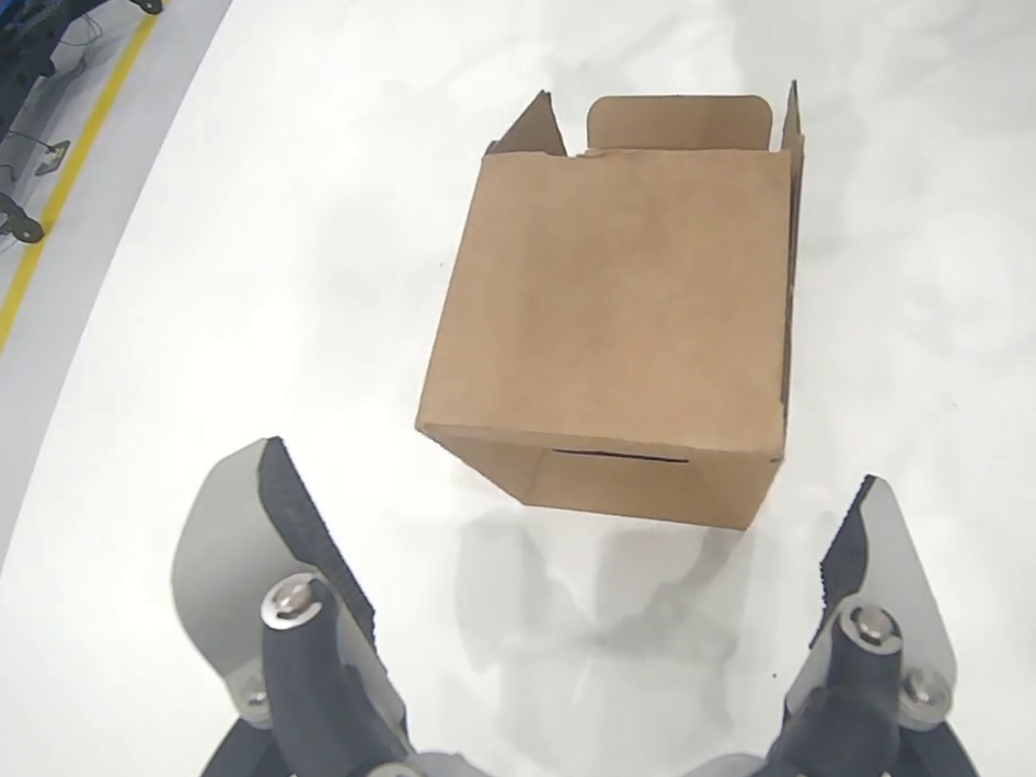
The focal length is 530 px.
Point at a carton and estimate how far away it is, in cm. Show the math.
Location: (611, 352)
Edges: (453, 270), (789, 309)
Span in the image = sqrt((789 - 453)^2 + (309 - 270)^2) = 338 px
Physical span: about 7.9 cm
Depth = focal length * physical span / span in the image = 530 * 7.9 / 338 = 12.4 cm
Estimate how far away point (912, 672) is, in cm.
8.1
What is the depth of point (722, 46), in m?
0.25
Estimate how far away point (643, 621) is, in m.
0.17
